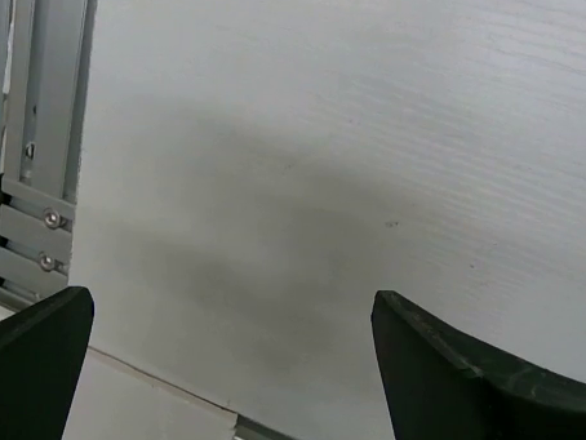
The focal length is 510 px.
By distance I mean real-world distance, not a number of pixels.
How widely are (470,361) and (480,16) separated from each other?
5.80 inches

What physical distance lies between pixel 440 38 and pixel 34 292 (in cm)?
26.4

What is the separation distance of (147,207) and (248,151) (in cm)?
6.1

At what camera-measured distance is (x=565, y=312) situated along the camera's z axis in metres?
0.22

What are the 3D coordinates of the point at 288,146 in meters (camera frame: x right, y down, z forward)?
(-0.002, -0.032, 0.224)

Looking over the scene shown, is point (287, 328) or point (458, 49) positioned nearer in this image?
point (458, 49)

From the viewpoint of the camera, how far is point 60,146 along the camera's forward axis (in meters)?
0.27

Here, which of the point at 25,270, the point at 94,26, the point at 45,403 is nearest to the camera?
the point at 45,403

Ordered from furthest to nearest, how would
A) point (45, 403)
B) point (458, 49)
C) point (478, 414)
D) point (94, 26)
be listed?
point (94, 26)
point (458, 49)
point (45, 403)
point (478, 414)

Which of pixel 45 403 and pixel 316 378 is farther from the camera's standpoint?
pixel 316 378

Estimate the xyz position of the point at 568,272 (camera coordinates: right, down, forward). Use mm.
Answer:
(111, 22, 214)

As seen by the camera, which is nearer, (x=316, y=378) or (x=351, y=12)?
(x=351, y=12)

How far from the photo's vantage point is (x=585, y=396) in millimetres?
74

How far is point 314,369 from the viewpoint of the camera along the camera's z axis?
10.05 inches

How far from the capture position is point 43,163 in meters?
0.28

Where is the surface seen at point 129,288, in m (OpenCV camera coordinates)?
(-0.088, 0.037, 0.266)

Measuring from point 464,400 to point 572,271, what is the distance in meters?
0.15

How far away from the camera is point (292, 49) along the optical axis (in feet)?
0.69

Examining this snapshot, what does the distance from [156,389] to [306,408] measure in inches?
3.35

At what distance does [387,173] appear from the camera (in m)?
0.22

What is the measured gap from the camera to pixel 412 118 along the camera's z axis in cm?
20.9

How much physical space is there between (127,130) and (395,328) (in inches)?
6.63

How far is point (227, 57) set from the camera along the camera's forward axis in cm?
21.8
